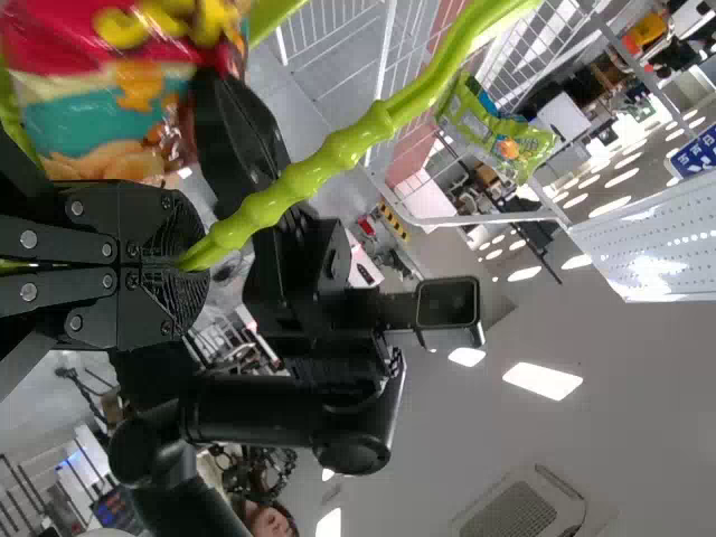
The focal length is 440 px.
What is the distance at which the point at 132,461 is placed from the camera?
0.456 m

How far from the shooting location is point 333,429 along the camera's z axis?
384 millimetres

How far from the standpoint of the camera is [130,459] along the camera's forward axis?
45.7 centimetres

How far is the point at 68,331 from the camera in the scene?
5.14 inches

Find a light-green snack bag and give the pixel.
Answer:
(492, 134)

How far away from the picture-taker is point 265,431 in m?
0.423

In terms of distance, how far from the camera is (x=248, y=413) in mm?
432

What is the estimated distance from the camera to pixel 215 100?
210 mm

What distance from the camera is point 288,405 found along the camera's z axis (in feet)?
1.363
